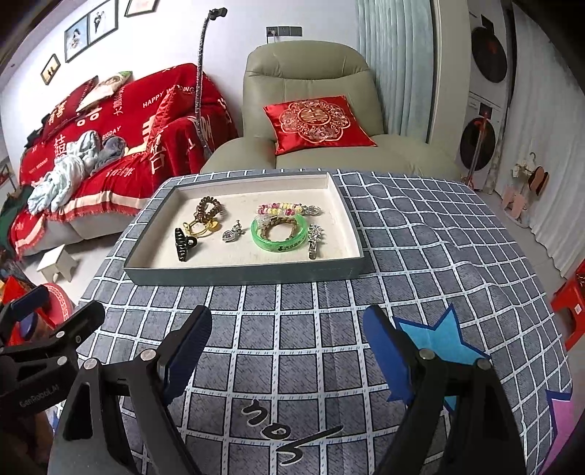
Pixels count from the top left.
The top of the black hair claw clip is 33mm above the table.
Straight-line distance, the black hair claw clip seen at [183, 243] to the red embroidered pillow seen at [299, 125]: 770mm.
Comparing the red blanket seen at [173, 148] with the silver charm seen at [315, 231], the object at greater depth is the red blanket.
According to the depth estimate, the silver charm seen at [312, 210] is 340mm from the camera.
